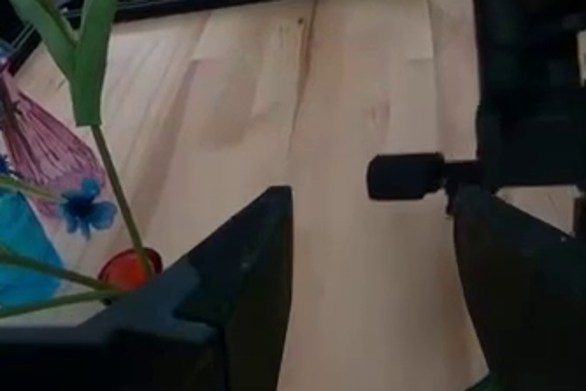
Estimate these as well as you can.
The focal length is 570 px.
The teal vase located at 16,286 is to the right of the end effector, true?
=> nope
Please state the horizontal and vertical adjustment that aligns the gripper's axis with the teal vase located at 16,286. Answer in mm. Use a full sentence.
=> The sideways and vertical offset from the gripper's axis to the teal vase located at 16,286 is 245 mm to the left and 210 mm down.
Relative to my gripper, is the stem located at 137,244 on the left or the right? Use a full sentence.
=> From the hand's current position, the stem located at 137,244 is to the left.
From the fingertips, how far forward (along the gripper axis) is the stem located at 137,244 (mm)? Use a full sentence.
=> The approach-axis offset between the TCP and the stem located at 137,244 is 171 mm.
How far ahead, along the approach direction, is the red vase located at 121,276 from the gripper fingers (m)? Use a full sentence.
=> Moving straight along its axis, the tool tip reaches the level of the red vase located at 121,276 after 0.167 m.
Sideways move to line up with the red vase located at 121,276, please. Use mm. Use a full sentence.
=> The side-to-side move that centers the gripper on the red vase located at 121,276 is 124 mm to the left.
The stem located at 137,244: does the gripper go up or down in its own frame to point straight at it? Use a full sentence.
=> In the end effector's frame, pointing straight at the stem located at 137,244 requires the gripper to move down.
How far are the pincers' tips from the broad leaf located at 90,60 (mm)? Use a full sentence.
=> Measured from the fingertips, the broad leaf located at 90,60 is 204 mm away.
